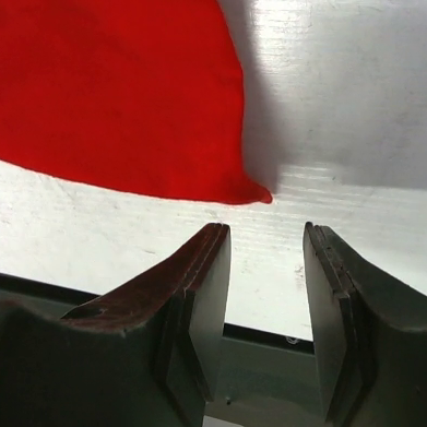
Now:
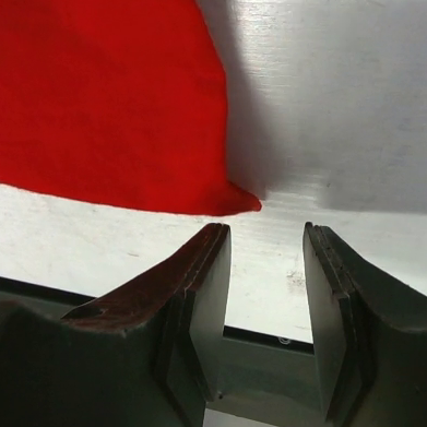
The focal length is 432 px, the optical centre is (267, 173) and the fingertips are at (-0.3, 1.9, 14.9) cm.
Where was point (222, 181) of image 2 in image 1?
[236, 172]
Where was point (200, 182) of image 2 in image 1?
[216, 173]
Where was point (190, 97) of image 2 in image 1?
[210, 94]
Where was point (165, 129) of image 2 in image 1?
[187, 123]
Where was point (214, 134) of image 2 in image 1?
[230, 128]
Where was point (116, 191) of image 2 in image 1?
[140, 182]
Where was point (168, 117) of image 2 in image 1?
[190, 112]
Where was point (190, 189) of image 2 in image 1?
[209, 177]
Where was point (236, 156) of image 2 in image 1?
[250, 151]
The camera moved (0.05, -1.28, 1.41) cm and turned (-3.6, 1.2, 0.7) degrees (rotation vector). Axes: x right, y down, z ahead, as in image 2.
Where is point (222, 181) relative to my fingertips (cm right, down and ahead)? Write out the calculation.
Same point in image 1: (236, 172)
Lens distortion: small
With the camera's turn undone = (236, 172) rotated by (3.6, -1.2, -0.7) degrees = (227, 145)
Shift in y = 145 − 181 = -36 px
Pixels from centre = 145 − 173 = -28 px
Depth = (focal length × move down − pixels from centre × move ahead) / shift = (432 × (-1.28) − (-28) × 1.41) / (-36) = (-552.96 − (-39.48)) / (-36) = -513.48 / (-36) = 14.3 cm
Right of the camera = (x − centre x) × depth / focal length = (222 − 267) × 14.3 / 432 = -1.5 cm
Down from the camera = (y − centre y) × depth / focal length = (181 − 173) × 14.3 / 432 = 0.3 cm
Offset = (right, down, depth) − fingertips = (-1.5, 0.3, 14.3) − (-0.3, 1.9, 14.9) = (-1.2, -1.6, -0.6) cm
Between the fingers? maybe
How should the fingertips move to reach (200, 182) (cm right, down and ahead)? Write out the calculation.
Same point in image 1: (216, 173)
Lens distortion: small
With the camera's turn undone = (216, 173) rotated by (3.6, -1.2, -0.7) degrees = (207, 146)
Shift in y = 146 − 182 = -36 px
Pixels from centre = 146 − 173 = -27 px
Depth = (focal length × move down − pixels from centre × move ahead) / shift = (432 × (-1.28) − (-27) × 1.41) / (-36) = (-552.96 − (-38.07)) / (-36) = -514.89 / (-36) = 14.3 cm
Right of the camera = (x − centre x) × depth / focal length = (200 − 267) × 14.3 / 432 = -2.2 cm
Down from the camera = (y − centre y) × depth / focal length = (182 − 173) × 14.3 / 432 = 0.3 cm
Offset = (right, down, depth) − fingertips = (-2.2, 0.3, 14.3) − (-0.3, 1.9, 14.9) = (-1.9, -1.6, -0.6) cm
Between the fingers? maybe
